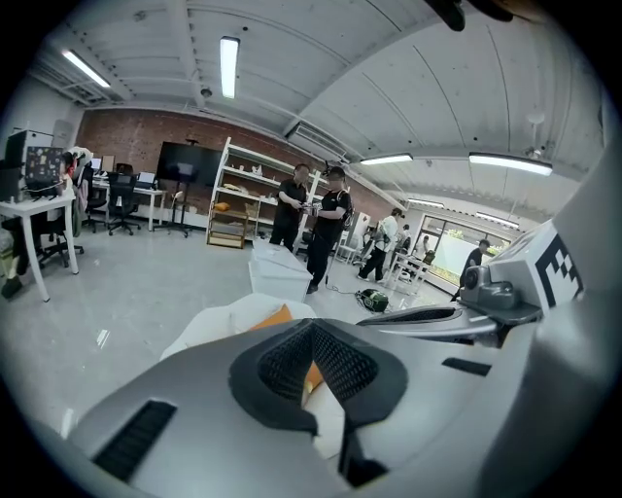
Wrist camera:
Guess how far the spot at pixel (279, 302) is from the lens. Use metres.
Answer:
0.70 m
Guess how far the spot at pixel (180, 306) is from the lens. Use metres.
Answer:
0.96 m
Guess how far the spot at pixel (244, 185) is from the lens. Use metres.
Answer:
3.02 m
Guess how far the spot at pixel (259, 133) is from the lens. Use metres.
Answer:
2.82 m
Guess how far the spot at pixel (250, 127) is from the lens. Use metres.
Answer:
2.65 m
Guess how far the spot at pixel (209, 200) is from the lens. Use metres.
Answer:
2.79 m
How far is the spot at pixel (209, 200) from the spot at pixel (250, 127) (metres)?
Answer:
1.92 m
